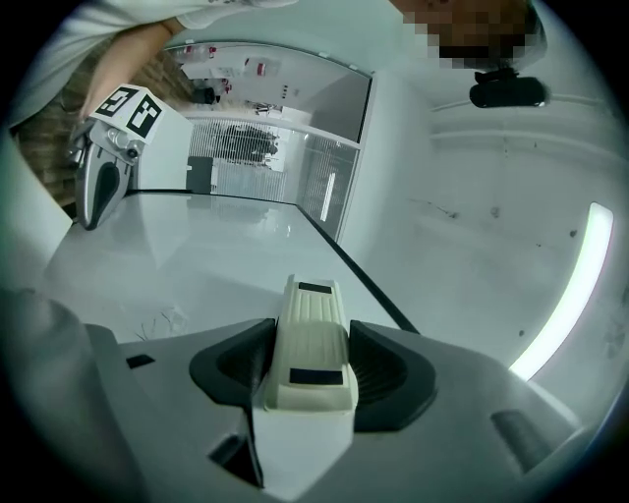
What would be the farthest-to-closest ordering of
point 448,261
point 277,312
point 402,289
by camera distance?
point 402,289
point 448,261
point 277,312

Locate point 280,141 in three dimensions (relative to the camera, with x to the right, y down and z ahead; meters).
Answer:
(-0.320, -1.010, 1.169)

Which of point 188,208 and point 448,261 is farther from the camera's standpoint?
point 448,261

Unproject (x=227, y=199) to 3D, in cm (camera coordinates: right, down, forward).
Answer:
(-39.8, -23.3, 59.6)

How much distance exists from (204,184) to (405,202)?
2.401m

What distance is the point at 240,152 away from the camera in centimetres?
110.8

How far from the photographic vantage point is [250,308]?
0.471ft

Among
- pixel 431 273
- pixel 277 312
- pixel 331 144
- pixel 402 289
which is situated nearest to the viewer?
pixel 277 312

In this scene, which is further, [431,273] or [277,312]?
[431,273]

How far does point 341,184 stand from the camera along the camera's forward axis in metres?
1.502

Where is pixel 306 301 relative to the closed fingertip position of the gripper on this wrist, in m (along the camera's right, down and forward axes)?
(0.000, -0.016, 0.001)

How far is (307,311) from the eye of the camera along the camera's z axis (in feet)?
0.335

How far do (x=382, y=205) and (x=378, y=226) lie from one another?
0.275 metres

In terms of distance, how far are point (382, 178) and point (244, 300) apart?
1.932 meters

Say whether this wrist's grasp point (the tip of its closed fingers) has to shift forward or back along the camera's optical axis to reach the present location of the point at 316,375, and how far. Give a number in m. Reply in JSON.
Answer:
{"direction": "back", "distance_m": 0.037}

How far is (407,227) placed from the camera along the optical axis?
2.040 metres

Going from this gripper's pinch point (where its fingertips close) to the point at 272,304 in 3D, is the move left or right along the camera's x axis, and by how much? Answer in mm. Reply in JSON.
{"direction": "left", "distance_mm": 41}

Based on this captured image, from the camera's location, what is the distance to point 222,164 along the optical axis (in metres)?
1.103

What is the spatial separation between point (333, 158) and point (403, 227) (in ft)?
4.709

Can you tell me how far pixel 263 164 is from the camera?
3.998 ft

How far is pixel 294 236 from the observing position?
364mm

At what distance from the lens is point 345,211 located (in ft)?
5.211

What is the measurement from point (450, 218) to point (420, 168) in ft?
2.659

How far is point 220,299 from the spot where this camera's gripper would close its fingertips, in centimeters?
10.4

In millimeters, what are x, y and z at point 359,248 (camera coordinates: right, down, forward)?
(577, -42, 1904)

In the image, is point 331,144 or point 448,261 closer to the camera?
point 331,144

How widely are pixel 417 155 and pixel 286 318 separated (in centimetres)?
244.7
